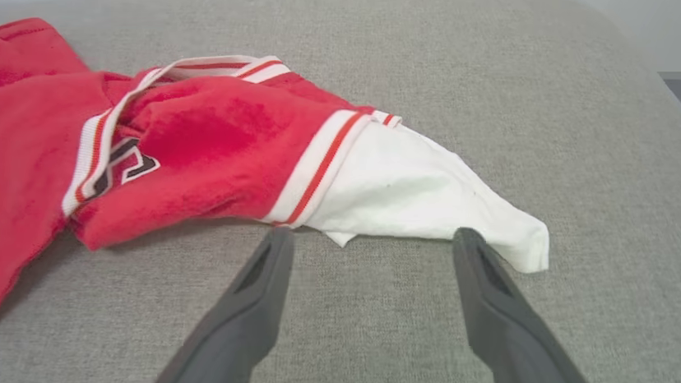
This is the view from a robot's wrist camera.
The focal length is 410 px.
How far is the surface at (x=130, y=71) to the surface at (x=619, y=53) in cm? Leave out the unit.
37.5

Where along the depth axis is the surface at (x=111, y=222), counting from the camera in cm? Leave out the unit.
18.8

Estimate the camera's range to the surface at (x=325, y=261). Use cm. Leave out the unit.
20.1

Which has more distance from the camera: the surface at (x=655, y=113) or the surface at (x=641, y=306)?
surface at (x=655, y=113)

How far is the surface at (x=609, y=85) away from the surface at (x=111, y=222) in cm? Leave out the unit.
32.5

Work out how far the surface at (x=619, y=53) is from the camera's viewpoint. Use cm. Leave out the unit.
30.4

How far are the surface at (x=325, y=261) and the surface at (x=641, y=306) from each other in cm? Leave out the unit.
15.0

